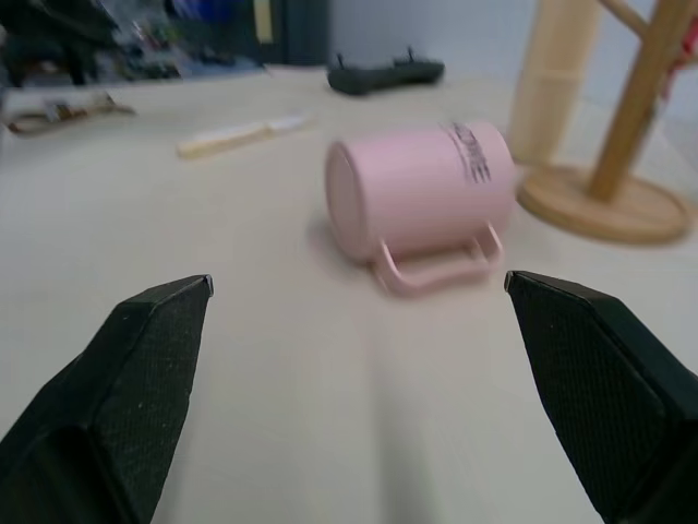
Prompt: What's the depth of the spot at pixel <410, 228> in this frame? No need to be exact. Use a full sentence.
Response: The z-distance from the camera to the spot at pixel <410, 228> is 25cm.

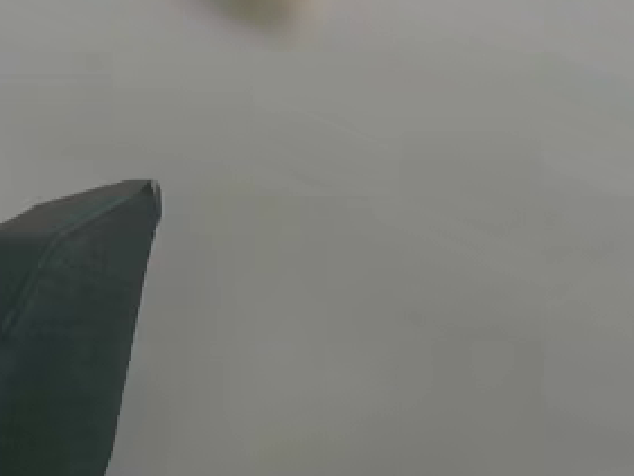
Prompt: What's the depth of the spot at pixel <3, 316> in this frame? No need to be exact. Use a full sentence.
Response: The z-distance from the camera to the spot at pixel <3, 316> is 7cm.

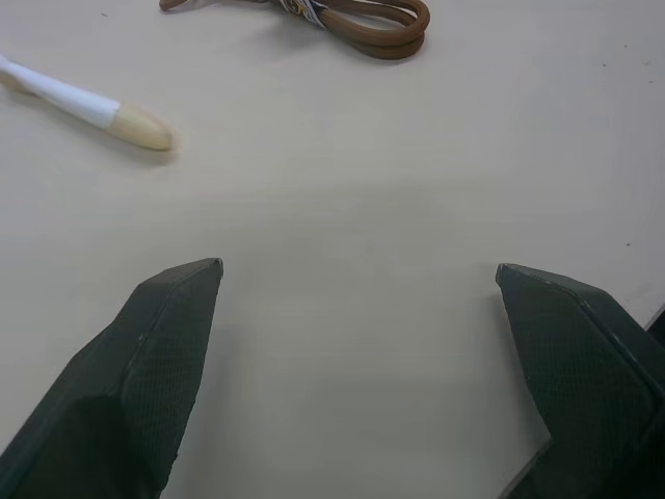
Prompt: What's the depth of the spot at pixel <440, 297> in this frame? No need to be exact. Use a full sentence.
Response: The z-distance from the camera to the spot at pixel <440, 297> is 11cm.

